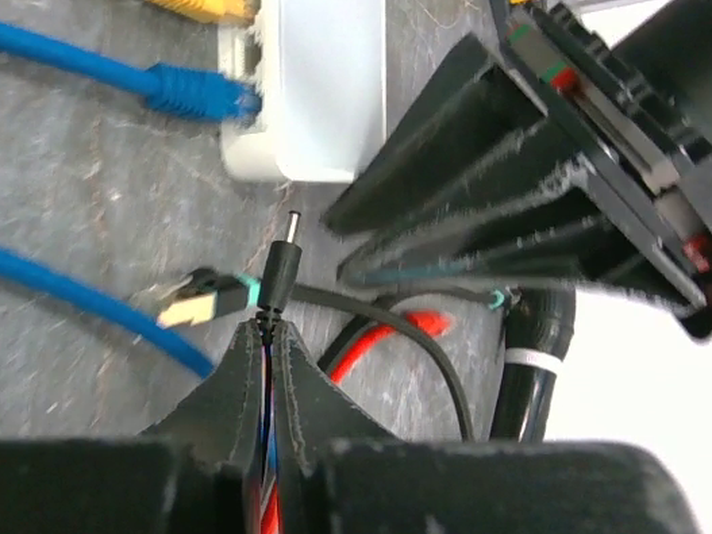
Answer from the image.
Let me know whether pixel x=442, y=262 is farther from the camera than 400 mm.
Answer:
no
Distance of pixel x=581, y=410 from the lens in mm? Reply in plain English.
Answer:
Depth: 537 mm.
What's the range from the camera to pixel x=580, y=258 in mm? Reply in plain English.
Answer:
Around 199 mm.
Report the depth value at pixel x=711, y=206. Use mm. Reply in plain English.
Answer:
Approximately 173 mm.
Please determine how far apart pixel x=580, y=258 and pixel x=711, y=206 are. Use mm. Reply in plain English.
Answer:
Around 39 mm.
What is the direct line distance between pixel x=54, y=357 and pixel x=581, y=410 in mm? Reply in plain English.
Answer:
The distance is about 495 mm.
What is the distance between the camera and pixel x=54, y=357 in mm? Reply in plain English.
Answer:
It's 133 mm away.
What's the depth to pixel x=72, y=287 in mm? Reply in plain English.
Answer:
Around 126 mm.
